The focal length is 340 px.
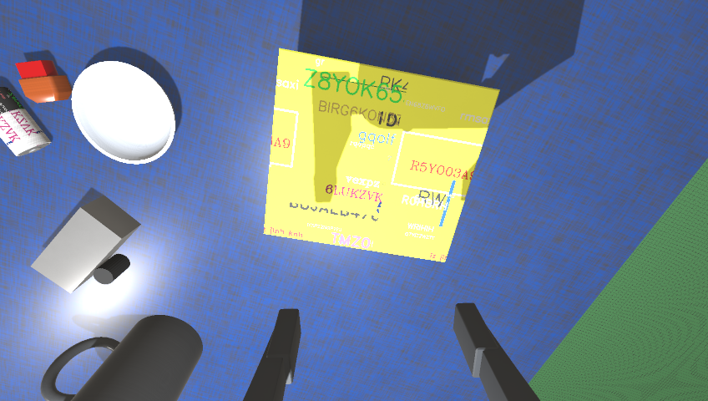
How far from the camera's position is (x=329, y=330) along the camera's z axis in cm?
37.7

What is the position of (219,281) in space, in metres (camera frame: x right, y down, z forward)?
(-0.141, 0.085, 0.354)

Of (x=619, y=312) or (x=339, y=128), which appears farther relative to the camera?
(x=619, y=312)

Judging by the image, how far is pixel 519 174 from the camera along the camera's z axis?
1.011 ft

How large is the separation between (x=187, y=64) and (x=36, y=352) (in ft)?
1.271

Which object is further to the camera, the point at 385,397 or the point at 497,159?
the point at 385,397

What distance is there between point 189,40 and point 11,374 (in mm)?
458

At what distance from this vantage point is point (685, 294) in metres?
1.392

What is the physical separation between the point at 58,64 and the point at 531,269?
465 millimetres

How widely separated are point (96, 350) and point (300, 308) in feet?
0.808

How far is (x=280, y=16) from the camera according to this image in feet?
0.861

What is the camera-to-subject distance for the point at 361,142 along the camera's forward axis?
0.206 m

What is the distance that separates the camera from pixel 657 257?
1328 mm

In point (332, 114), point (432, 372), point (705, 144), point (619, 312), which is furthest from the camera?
point (619, 312)

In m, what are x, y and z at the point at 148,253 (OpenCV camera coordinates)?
(-0.208, 0.054, 0.342)

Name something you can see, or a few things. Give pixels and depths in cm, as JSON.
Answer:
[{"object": "box", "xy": [371, 154], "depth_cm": 20.9}, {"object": "plug", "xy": [42, 81], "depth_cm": 26.4}, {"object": "cap", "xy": [111, 269], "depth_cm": 32.2}, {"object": "bowl", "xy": [123, 112], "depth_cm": 28.6}, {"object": "mug", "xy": [134, 363], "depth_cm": 31.2}, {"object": "battery", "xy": [19, 126], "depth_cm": 27.5}]

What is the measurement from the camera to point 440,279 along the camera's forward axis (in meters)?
0.351

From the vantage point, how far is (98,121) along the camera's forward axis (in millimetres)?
282
